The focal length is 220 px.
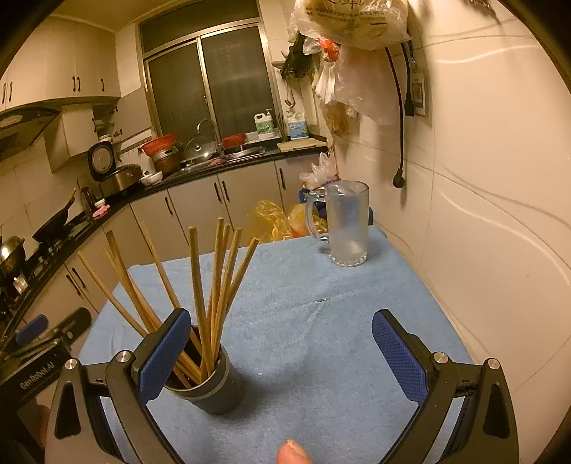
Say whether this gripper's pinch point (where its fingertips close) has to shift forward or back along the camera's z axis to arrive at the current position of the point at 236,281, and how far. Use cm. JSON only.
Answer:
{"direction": "forward", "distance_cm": 4.6}

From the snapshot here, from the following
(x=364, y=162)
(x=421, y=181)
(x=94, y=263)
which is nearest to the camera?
(x=421, y=181)

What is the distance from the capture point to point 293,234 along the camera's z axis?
697 millimetres

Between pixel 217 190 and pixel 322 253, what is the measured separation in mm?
1077

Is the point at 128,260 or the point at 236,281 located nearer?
the point at 236,281

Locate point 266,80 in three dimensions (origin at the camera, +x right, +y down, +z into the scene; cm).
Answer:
(-13.1, -143.9, 149.4)

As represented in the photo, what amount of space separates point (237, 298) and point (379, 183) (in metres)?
0.618

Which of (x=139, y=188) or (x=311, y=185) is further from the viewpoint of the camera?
(x=139, y=188)

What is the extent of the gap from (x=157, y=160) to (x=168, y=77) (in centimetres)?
84.1

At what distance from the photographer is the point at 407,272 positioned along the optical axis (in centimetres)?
36.6

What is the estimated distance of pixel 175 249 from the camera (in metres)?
1.549

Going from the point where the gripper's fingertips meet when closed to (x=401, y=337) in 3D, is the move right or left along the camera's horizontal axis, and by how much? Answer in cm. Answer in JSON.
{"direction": "right", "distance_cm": 5.0}

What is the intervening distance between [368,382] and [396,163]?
574 mm

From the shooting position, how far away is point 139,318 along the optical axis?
36.7 centimetres

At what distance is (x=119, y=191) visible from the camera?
1.211 m

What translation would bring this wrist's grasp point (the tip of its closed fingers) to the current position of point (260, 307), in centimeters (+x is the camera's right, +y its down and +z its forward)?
(-3.7, 6.7, 23.3)

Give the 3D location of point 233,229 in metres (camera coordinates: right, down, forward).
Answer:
(-0.332, -0.117, 1.504)

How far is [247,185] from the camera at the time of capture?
52.71 inches

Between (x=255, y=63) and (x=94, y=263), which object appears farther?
(x=255, y=63)

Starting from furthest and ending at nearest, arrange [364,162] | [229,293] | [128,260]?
[128,260] > [364,162] > [229,293]

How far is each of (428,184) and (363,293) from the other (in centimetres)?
32.2

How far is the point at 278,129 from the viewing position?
5.473 ft

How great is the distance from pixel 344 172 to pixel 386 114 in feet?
2.063

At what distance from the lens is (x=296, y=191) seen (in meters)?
1.384

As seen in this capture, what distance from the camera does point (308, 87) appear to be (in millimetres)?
1186

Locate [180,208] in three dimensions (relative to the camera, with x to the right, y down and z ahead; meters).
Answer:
(-0.697, -0.262, 1.377)

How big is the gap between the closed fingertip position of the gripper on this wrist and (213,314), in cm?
7.8
